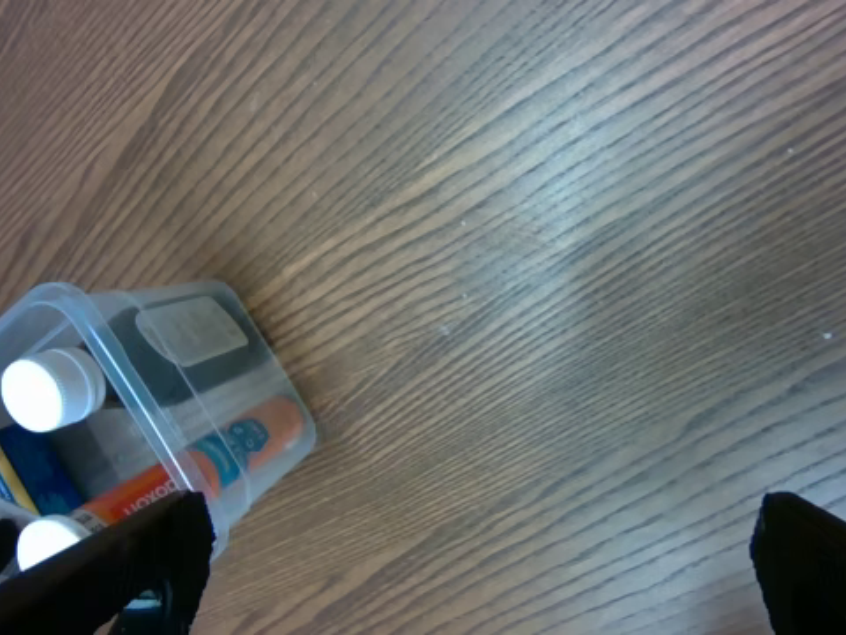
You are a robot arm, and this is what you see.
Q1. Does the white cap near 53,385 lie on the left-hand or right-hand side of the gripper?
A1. left

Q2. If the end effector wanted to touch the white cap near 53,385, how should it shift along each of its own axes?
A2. 6.3 in left, 1.6 in down, 4.3 in forward

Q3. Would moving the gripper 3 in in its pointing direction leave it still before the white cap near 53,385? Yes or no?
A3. yes

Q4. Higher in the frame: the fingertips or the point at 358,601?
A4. the fingertips

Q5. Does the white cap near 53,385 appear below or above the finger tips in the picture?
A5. above

